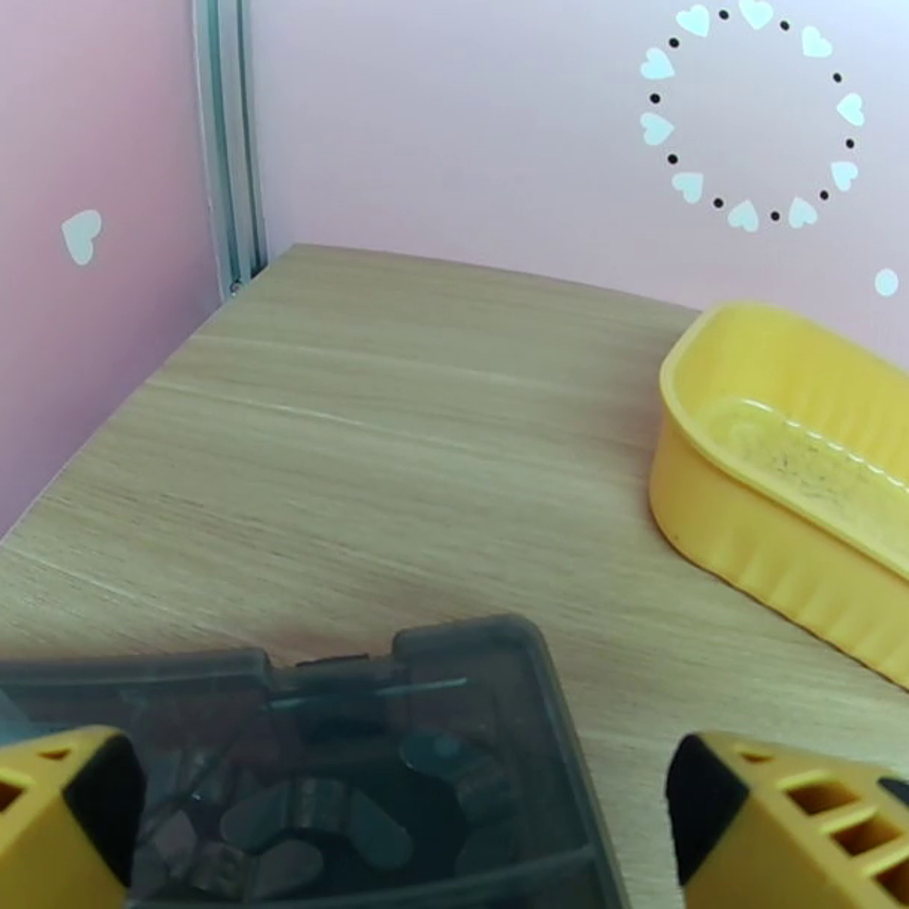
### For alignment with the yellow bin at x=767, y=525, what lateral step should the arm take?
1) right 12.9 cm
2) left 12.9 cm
1

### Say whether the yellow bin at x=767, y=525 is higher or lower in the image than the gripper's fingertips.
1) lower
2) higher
2

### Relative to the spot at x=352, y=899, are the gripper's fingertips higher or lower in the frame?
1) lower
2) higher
2

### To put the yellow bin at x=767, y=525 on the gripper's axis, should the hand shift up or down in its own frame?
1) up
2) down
2

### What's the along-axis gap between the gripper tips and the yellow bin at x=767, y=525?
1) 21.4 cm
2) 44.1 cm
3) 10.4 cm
3

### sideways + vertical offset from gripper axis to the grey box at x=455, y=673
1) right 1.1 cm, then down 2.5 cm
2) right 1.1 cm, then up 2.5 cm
1

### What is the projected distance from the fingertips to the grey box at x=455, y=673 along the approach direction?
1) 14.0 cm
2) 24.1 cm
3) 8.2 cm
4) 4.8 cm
4

